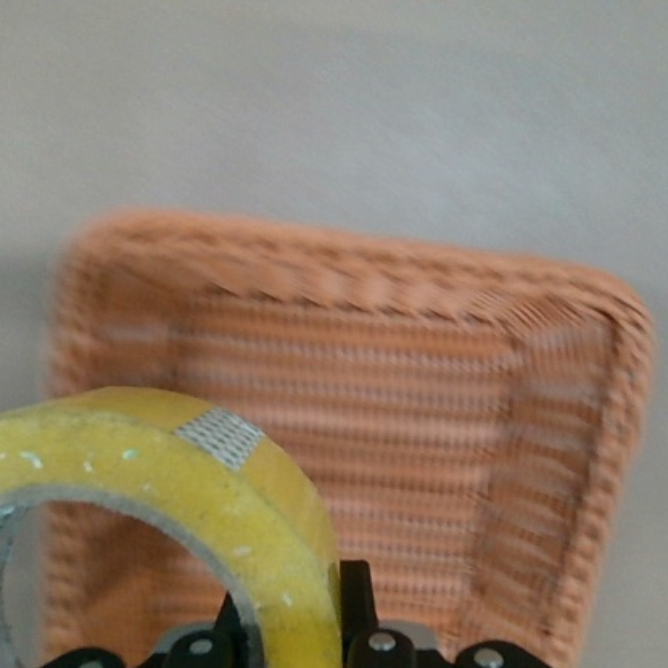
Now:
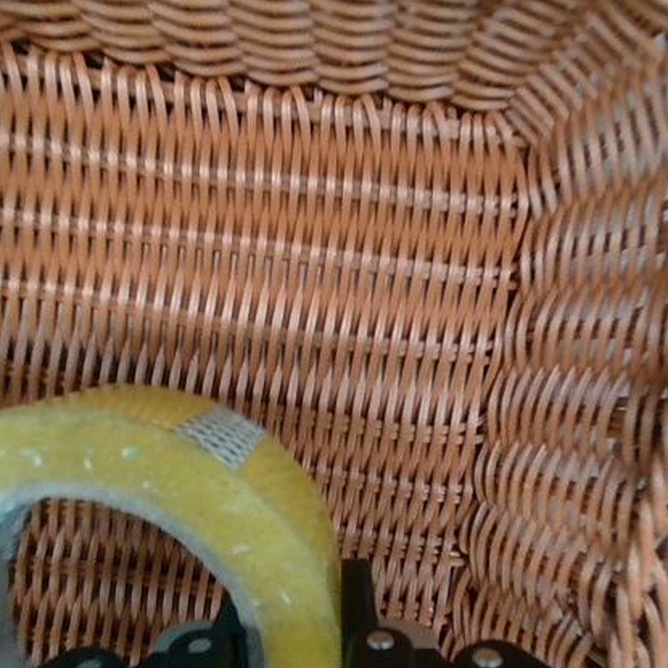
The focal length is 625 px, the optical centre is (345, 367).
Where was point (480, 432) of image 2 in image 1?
[492, 499]
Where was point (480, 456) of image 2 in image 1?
[493, 514]
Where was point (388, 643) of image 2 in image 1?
on the gripper
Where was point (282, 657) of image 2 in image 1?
moved
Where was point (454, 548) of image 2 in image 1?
[477, 566]
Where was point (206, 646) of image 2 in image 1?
on the gripper
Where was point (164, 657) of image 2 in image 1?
on the gripper
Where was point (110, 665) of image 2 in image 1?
on the gripper
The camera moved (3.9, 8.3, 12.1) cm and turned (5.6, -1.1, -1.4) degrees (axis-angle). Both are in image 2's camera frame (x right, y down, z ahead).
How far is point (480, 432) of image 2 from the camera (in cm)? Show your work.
Match in image 1: (492, 499)
Lens distortion: small
With the camera's turn undone = (492, 499) rotated by (-5.6, 1.1, 1.4) degrees = (505, 569)
Disparity in y = 569 - 432 = 137 px
Pixels from centre = 569 - 367 = 202 px
Depth = (focal length * move down - pixels from centre * move ahead) / disparity = (625 * 8.3 - 202 * 12.1) / 137 = (5187.5 - 2444.2) / 137 = 2743.3 / 137 = 20.0 cm
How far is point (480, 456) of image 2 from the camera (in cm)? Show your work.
Match in image 1: (493, 514)
Lens distortion: small
With the camera's turn undone = (493, 514) rotated by (-5.6, 1.1, 1.4) degrees = (506, 585)
Disparity in y = 585 - 456 = 129 px
Pixels from centre = 585 - 367 = 218 px
Depth = (focal length * move down - pixels from centre * move ahead) / disparity = (625 * 8.3 - 218 * 12.1) / 129 = (5187.5 - 2637.8) / 129 = 2549.7 / 129 = 19.8 cm
